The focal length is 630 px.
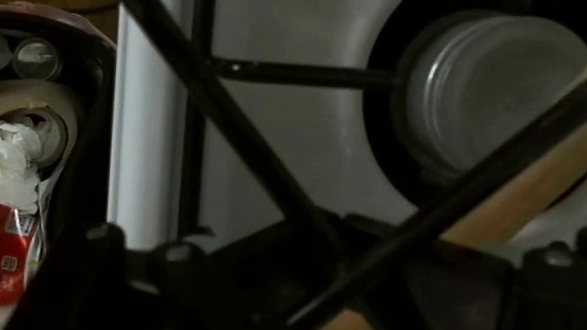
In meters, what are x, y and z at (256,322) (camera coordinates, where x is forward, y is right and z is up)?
(0.097, -0.006, -0.024)

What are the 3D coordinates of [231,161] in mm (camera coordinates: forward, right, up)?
(216, -21, 1)

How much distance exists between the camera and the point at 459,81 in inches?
8.80

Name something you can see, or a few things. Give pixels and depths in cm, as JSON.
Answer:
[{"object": "round metal burner", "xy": [503, 71], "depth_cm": 22.6}]

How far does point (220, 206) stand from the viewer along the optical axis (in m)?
0.217

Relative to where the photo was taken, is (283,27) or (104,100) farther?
(104,100)

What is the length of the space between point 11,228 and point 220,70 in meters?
0.338

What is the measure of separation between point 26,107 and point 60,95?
0.058 m

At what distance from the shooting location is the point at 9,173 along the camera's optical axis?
16.79 inches

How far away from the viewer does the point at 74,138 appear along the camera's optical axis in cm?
48.4

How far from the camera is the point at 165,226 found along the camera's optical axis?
205 mm

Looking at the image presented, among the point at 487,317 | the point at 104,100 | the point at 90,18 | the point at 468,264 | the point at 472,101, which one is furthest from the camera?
the point at 90,18

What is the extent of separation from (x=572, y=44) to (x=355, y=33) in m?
0.072

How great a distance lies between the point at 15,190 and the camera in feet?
1.422

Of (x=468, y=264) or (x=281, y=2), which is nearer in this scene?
(x=468, y=264)

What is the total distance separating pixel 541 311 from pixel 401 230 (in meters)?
0.041

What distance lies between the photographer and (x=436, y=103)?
0.226 metres

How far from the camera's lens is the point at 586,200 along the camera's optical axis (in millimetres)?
263
